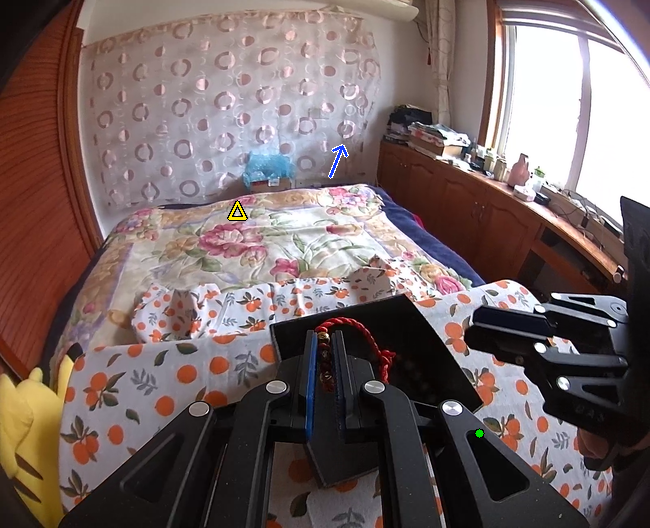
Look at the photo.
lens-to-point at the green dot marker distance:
0.05 m
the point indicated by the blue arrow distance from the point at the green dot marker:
2.09 m
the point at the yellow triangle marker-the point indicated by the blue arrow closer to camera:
The point at the yellow triangle marker
